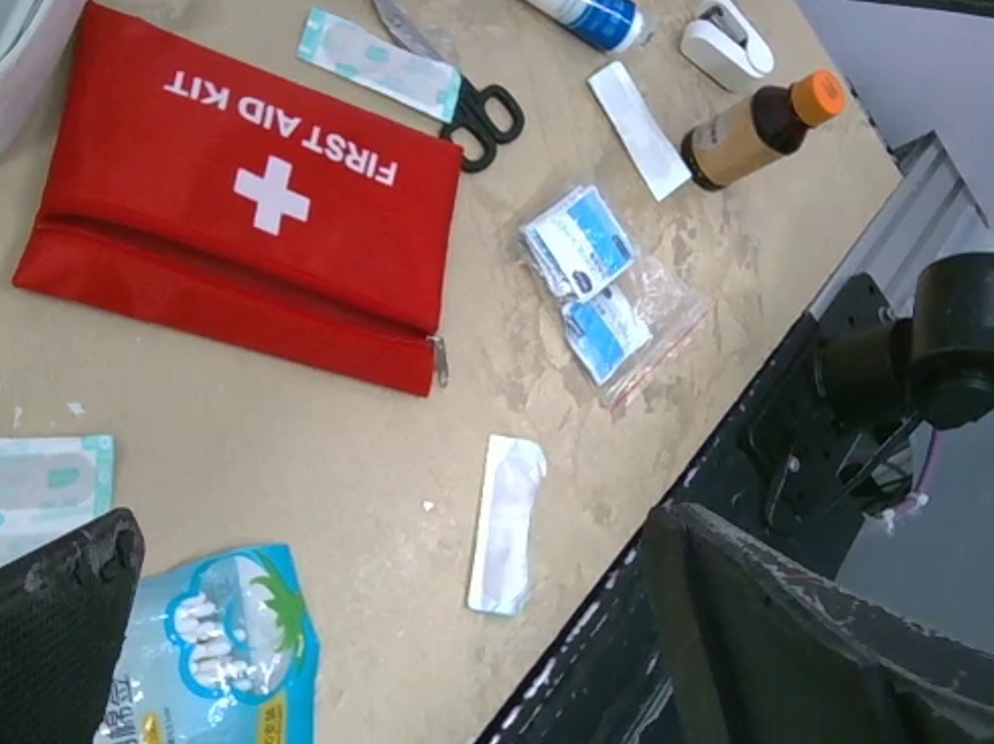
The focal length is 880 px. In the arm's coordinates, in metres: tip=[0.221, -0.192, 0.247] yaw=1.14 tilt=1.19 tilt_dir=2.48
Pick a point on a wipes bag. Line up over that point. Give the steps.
Wipes bag: pixel (211, 696)
Going straight down, the gripper lands at: (139, 593)
Error right in the picture ≈ 0.027 m
Error up in the picture ≈ -0.038 m
Picture right, in the arm's axes = (cos(yaw), sin(yaw)) = (cos(1.14), sin(1.14)) = (0.418, 0.909)
Picture up, in the arm's axes = (-sin(yaw), cos(yaw)) = (-0.909, 0.418)
Move = error right * picture right + error up * picture up = 0.027 * (0.418, 0.909) + (-0.038) * (-0.909, 0.418) = (0.046, 0.009) m
Target = tip + move = (0.221, -0.192) + (0.046, 0.009) = (0.267, -0.183) m
Length of the move = sqrt(0.046^2 + 0.009^2) = 0.047 m
Lined up already (within 0.02 m)? 0.047 >= 0.02, so no
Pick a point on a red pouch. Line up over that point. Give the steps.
Red pouch: pixel (248, 203)
Going straight down, the gripper lands at: (139, 593)
Error right in the picture ≈ 0.024 m
Error up in the picture ≈ 0.166 m
Picture right, in the arm's axes = (cos(yaw), sin(yaw)) = (cos(1.14), sin(1.14)) = (0.418, 0.909)
Picture up, in the arm's axes = (-sin(yaw), cos(yaw)) = (-0.909, 0.418)
Move = error right * picture right + error up * picture up = 0.024 * (0.418, 0.909) + 0.166 * (-0.909, 0.418) = (-0.141, 0.091) m
Target = tip + move = (0.221, -0.192) + (-0.141, 0.091) = (0.080, -0.101) m
Length of the move = sqrt((-0.141)^2 + 0.091^2) = 0.168 m
Lined up already (within 0.02 m)? 0.168 >= 0.02, so no
